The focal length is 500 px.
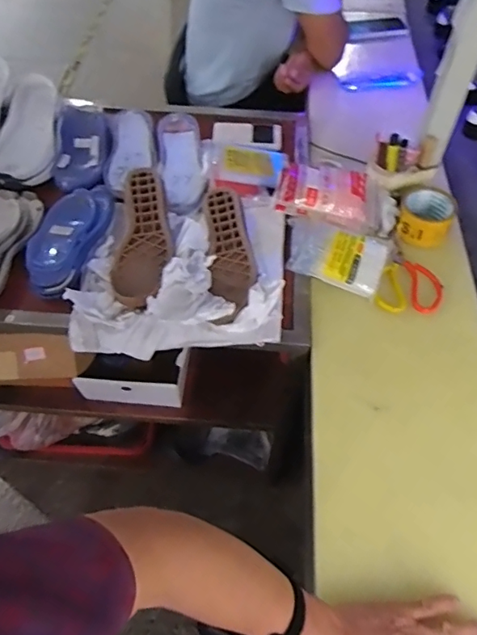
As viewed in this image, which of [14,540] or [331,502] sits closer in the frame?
[14,540]

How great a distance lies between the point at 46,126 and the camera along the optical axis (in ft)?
3.13

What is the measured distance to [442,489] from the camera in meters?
0.63

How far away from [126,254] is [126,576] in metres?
0.57

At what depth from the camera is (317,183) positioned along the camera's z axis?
84.5cm

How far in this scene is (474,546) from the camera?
23.34 inches

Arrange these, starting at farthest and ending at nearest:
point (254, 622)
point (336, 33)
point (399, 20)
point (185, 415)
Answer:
point (399, 20), point (336, 33), point (185, 415), point (254, 622)

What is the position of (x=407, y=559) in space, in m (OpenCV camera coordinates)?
(0.208, 0.298, 0.614)

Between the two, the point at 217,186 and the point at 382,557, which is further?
the point at 217,186

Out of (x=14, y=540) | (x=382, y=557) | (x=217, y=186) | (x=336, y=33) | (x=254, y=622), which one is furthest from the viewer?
(x=336, y=33)

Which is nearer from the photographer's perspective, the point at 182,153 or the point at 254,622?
the point at 254,622

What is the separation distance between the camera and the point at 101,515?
1.169 ft

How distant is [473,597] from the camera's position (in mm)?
568

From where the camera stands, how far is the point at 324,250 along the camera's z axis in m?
0.80

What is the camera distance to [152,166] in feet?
3.09

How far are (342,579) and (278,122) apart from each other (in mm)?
859

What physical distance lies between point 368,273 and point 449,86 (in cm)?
30.7

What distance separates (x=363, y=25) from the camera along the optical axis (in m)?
1.31

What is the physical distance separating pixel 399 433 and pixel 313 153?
1.944 ft

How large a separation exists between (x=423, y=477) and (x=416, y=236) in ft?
1.35

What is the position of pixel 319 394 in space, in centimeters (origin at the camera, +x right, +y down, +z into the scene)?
(11.6, 11.1, 71.3)

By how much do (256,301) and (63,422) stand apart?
0.67 metres

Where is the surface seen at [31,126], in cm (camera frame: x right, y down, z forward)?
(-39.3, -36.3, 94.5)
